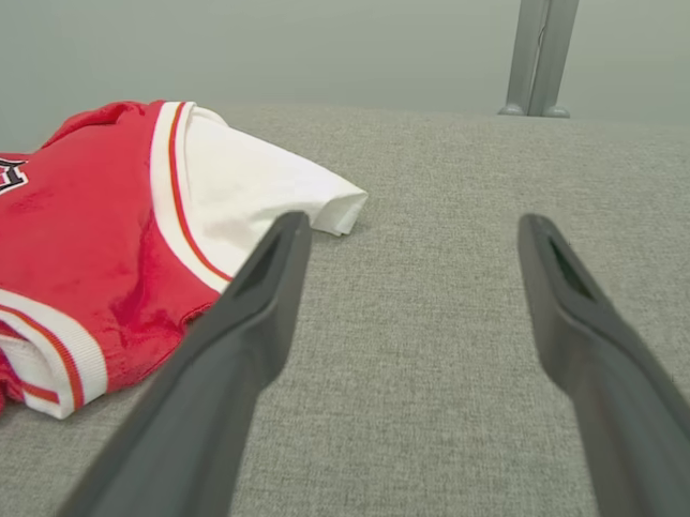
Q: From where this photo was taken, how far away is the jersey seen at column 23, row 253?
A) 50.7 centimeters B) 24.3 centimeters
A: B
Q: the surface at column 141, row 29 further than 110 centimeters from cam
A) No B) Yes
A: A
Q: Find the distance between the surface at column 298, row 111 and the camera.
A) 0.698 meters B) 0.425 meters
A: B
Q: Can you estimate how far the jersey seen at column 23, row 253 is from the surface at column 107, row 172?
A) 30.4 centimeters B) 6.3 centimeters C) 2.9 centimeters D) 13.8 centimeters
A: B
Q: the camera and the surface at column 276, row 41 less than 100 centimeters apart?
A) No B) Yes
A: B
